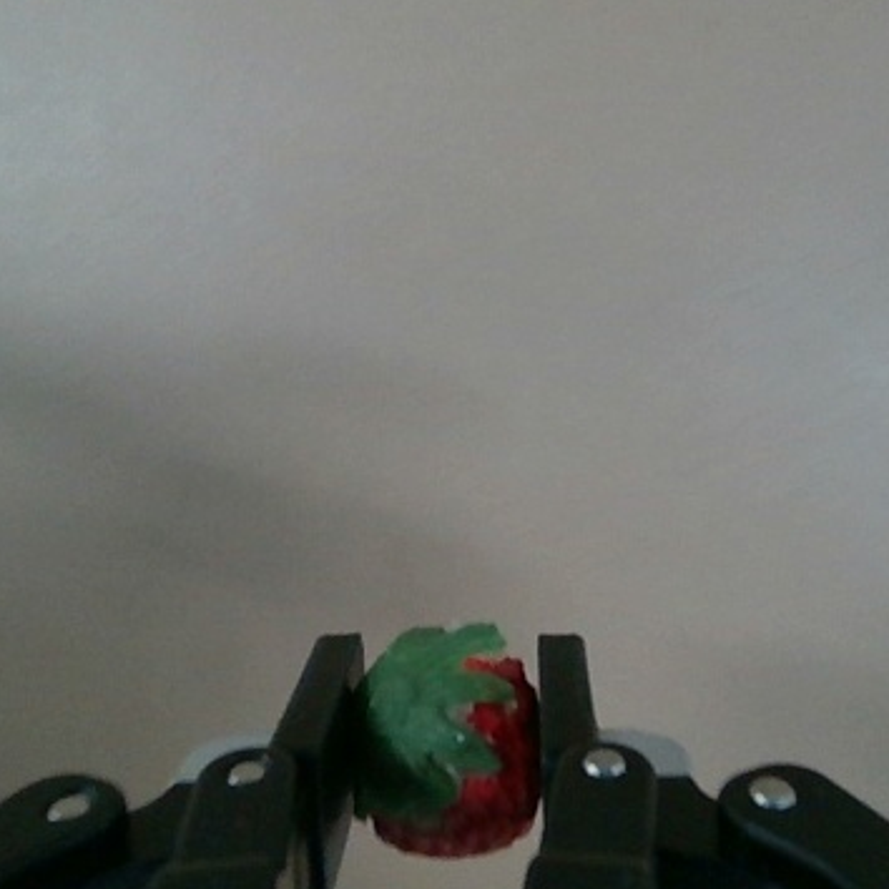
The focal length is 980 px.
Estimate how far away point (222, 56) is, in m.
0.323
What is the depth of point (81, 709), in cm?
31.8
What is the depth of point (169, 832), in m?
0.112
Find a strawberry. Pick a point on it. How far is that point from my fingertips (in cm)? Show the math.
Where the fingertips would meet: at (449, 684), depth ≈ 16.4 cm
Strawberry: at (448, 744), depth ≈ 12.5 cm
Forward = object depth − fingertip depth = 12.5 − 16.4 = -3.9 cm
Right of the fingertips ≈ 0.2 cm
Down from the fingertips ≈ -0.6 cm
Distance = √(forward² + right² + down²) = √((-3.9)² + 0.2² + (-0.6)²) = 4.0 cm
